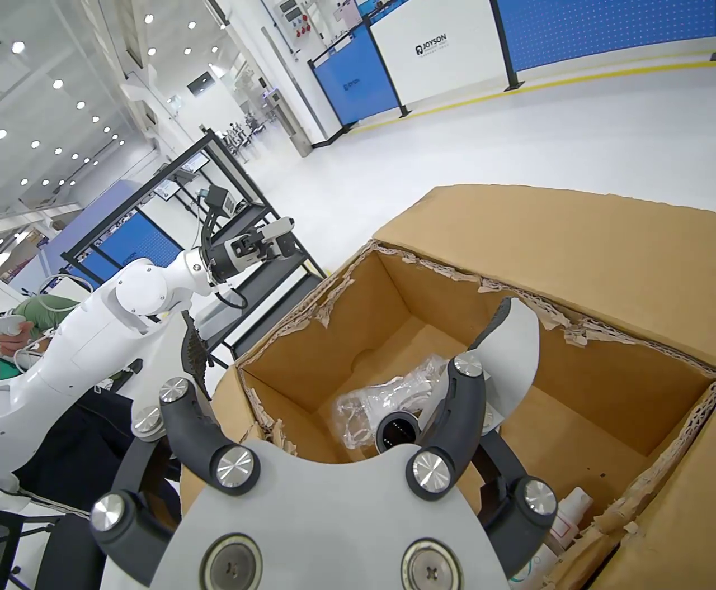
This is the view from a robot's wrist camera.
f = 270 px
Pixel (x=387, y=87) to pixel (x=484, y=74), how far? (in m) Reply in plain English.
Around 1.3 m, point to point.
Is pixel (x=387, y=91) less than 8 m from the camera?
Yep
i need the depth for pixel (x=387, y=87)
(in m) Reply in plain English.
Depth: 3.3 m.
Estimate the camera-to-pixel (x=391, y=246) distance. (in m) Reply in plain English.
It's 0.3 m away.
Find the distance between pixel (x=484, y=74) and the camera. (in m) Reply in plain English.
I'd say 2.4 m.
